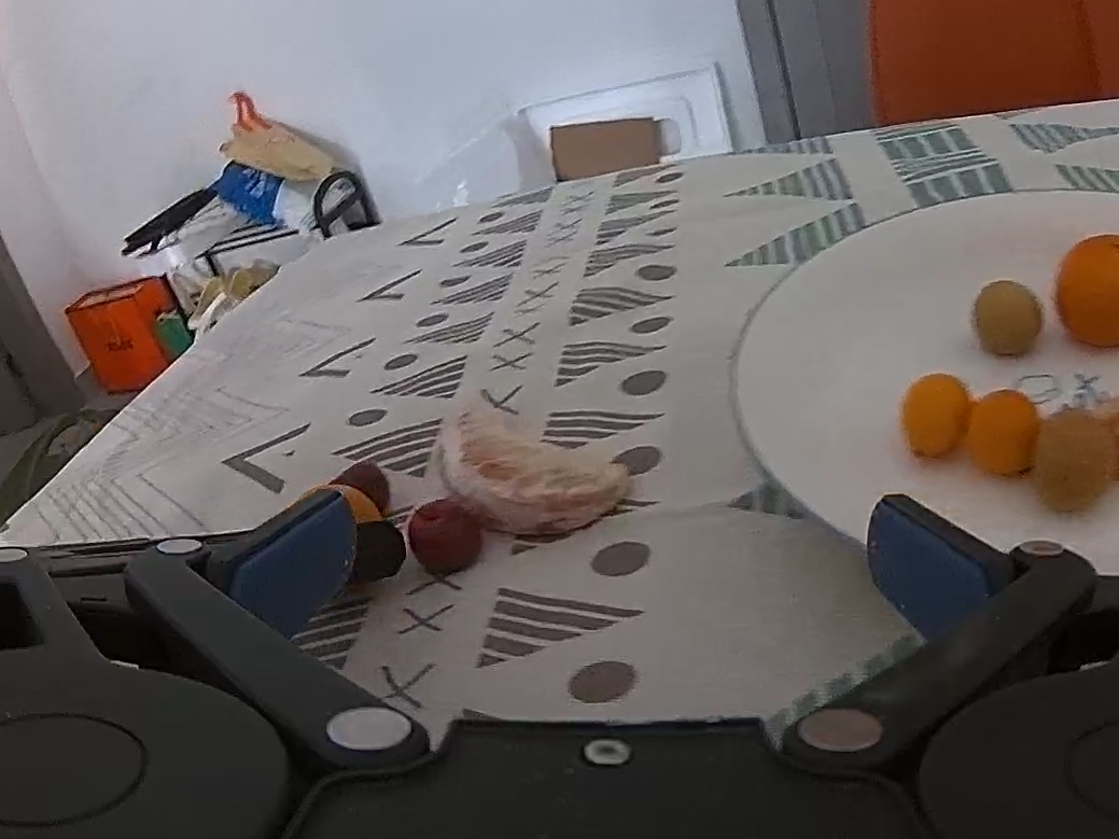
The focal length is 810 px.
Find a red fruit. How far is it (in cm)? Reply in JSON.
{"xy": [444, 530], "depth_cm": 25.2}
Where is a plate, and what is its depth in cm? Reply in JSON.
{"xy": [827, 360], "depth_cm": 26.4}
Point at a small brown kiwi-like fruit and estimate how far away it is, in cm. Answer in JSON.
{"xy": [1078, 448], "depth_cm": 18.7}
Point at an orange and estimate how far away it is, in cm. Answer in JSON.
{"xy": [1108, 278], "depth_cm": 23.6}
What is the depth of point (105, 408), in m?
2.302
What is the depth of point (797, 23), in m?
1.595
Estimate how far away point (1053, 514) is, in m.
0.196
